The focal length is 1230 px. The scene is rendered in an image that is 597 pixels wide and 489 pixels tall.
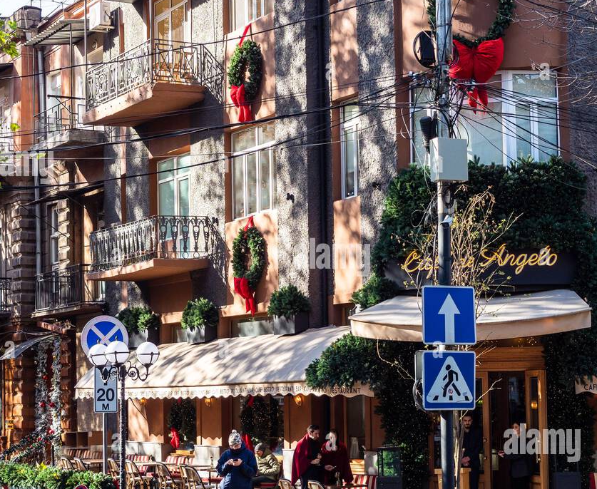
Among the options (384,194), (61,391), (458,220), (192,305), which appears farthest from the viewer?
(61,391)

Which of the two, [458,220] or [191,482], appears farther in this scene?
[191,482]

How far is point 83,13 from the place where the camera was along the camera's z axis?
34.2 metres

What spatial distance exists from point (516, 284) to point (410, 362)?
2303 millimetres

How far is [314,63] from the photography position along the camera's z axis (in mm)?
24357

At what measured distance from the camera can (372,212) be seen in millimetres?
22275

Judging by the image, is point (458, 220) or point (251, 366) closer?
point (458, 220)

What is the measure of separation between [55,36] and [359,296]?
675 inches

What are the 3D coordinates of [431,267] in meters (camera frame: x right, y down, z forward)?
(1.99, 0.35, 18.25)

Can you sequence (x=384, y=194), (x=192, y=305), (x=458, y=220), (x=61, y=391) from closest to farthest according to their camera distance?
(x=458, y=220)
(x=384, y=194)
(x=192, y=305)
(x=61, y=391)

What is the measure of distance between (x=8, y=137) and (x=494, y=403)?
47.2 feet

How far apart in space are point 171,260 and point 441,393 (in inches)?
560

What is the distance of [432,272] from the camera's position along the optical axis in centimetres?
1853

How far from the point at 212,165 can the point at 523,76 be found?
878cm

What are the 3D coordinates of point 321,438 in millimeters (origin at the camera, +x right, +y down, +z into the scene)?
(447, 3797, 23916)

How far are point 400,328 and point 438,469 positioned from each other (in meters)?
3.12

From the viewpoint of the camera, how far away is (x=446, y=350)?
577 inches

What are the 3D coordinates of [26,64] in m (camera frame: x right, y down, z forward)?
(-8.22, -5.44, 37.56)

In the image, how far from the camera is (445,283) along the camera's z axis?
1473 centimetres

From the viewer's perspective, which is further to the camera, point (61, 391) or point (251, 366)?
point (61, 391)

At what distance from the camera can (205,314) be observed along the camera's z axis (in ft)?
88.8

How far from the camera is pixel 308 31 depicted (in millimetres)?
24448

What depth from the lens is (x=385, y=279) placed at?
2143 centimetres
